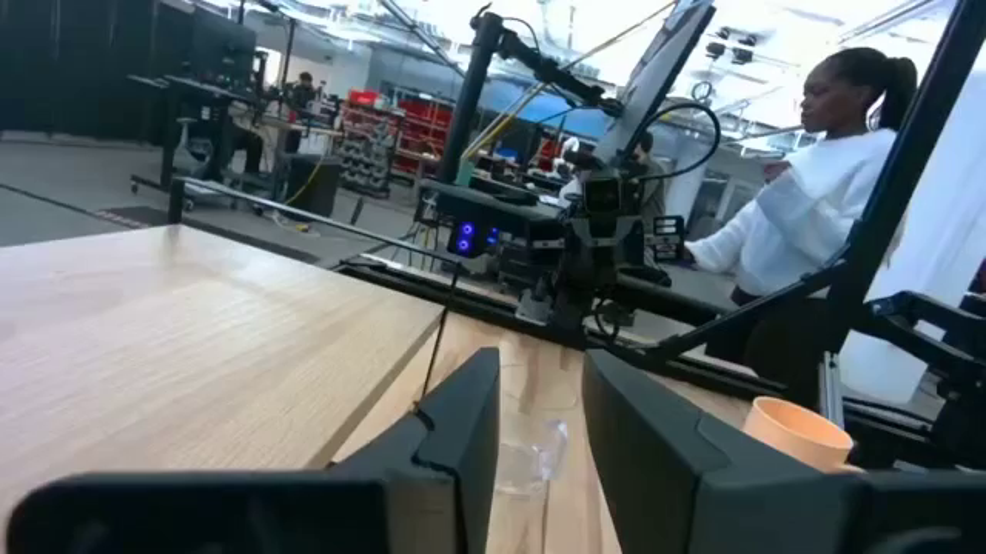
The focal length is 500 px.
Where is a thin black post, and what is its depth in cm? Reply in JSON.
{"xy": [946, 93], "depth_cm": 62.9}
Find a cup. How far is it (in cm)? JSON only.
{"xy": [786, 433], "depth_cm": 43.5}
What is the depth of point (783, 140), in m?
4.387
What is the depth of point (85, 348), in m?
0.379
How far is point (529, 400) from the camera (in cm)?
53.0
